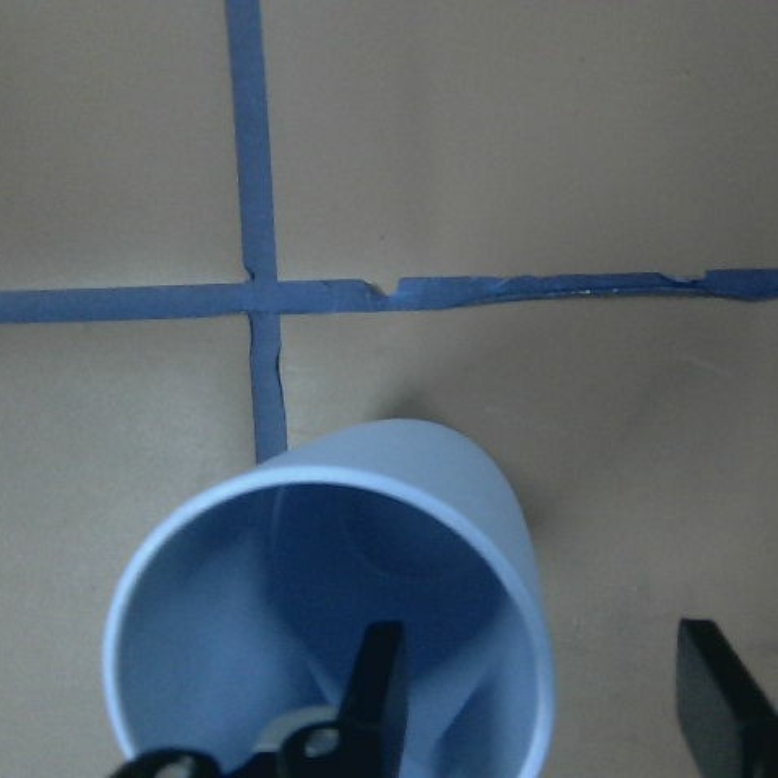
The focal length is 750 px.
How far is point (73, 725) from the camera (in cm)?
24.7
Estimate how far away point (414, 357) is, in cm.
22.1
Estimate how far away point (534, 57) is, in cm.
20.6
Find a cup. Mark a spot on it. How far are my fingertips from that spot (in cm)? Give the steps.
Where the fingertips would meet: pixel (541, 665), depth ≈ 16.0 cm
Cup: pixel (415, 487), depth ≈ 12.9 cm
Forward = object depth − fingertip depth = 12.9 − 16.0 = -3.1 cm
Right of the fingertips ≈ -2.4 cm
Down from the fingertips ≈ -4.2 cm
Distance = √(forward² + right² + down²) = √((-3.1)² + (-2.4)² + (-4.2)²) = 5.7 cm
